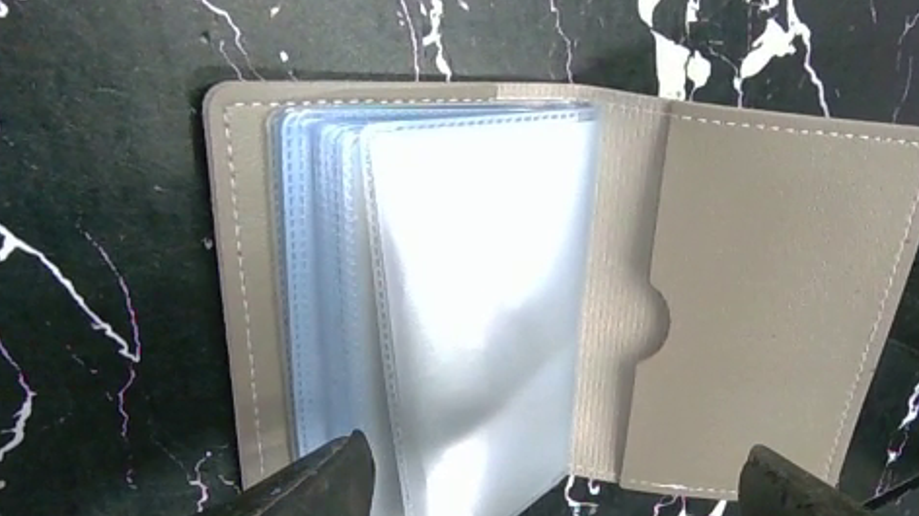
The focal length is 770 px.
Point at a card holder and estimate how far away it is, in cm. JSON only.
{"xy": [532, 285], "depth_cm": 16.9}
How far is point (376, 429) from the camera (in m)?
0.161
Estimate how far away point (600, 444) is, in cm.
20.5
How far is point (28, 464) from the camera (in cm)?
14.4
